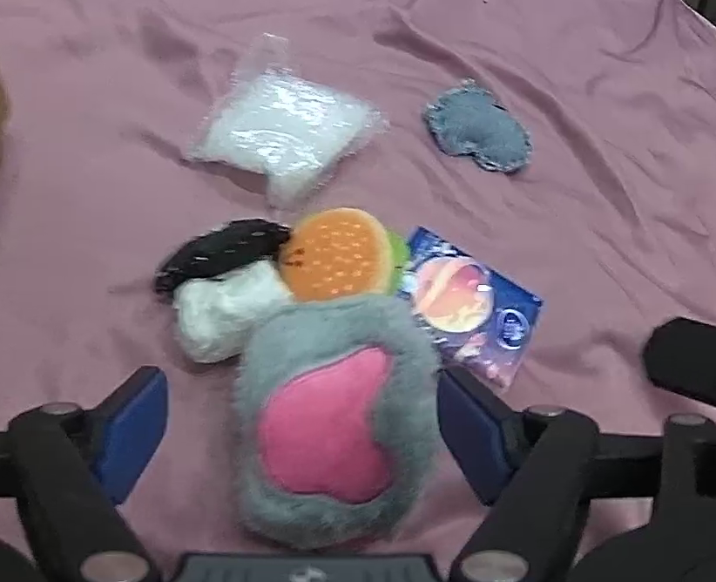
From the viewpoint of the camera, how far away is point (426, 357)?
19.7cm

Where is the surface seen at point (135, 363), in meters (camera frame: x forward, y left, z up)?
(0.250, 0.089, -0.030)

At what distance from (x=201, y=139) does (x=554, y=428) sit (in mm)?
243

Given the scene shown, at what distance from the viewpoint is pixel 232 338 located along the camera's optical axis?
0.231m

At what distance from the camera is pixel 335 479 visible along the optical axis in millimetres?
188

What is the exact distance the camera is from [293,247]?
0.265 m

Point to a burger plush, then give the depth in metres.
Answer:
(343, 255), 0.260 metres

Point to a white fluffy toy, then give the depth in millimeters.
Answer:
(226, 310), 228 millimeters

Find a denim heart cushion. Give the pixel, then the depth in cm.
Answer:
[478, 131], 34.2 cm

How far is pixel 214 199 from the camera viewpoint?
29.0 cm

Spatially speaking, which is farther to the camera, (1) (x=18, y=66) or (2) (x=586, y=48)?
(2) (x=586, y=48)

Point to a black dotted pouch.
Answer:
[217, 249]

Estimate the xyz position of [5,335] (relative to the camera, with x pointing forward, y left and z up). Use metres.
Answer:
(0.240, 0.144, -0.021)

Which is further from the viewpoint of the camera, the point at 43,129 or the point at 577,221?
the point at 577,221

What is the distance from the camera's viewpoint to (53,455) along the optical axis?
0.082 m

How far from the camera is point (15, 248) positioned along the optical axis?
0.840 feet

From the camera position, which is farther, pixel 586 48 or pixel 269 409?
pixel 586 48

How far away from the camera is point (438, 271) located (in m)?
0.280

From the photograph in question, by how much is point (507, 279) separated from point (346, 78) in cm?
14.6

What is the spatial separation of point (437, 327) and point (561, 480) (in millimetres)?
189

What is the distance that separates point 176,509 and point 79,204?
14.2 centimetres

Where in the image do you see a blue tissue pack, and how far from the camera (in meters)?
[474,310], 0.275 meters
